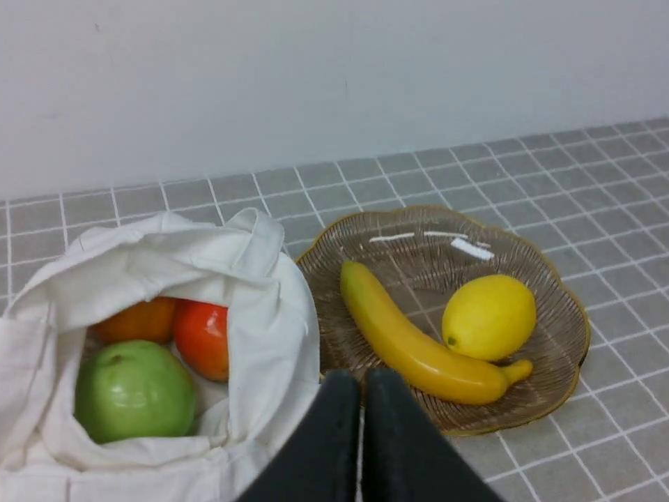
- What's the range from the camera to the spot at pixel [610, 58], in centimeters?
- around 75.3 cm
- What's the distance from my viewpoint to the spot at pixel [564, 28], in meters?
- around 0.695 m
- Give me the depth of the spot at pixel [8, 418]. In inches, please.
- around 13.4 in
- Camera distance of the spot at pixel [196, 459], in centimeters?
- around 35.6 cm
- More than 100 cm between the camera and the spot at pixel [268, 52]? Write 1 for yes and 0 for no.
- 0
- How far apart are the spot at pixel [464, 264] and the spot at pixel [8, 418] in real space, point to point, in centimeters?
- around 40.0 cm
